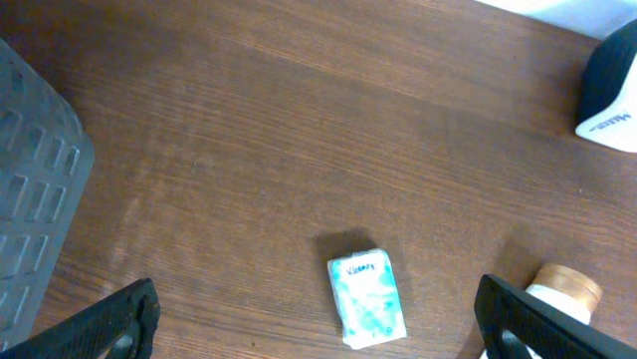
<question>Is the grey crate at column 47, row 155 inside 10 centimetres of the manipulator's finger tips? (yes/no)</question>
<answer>no</answer>
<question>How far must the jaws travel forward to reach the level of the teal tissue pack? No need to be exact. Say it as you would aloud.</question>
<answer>fifteen centimetres</answer>
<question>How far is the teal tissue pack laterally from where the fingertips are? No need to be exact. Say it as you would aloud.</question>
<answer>right: four centimetres</answer>
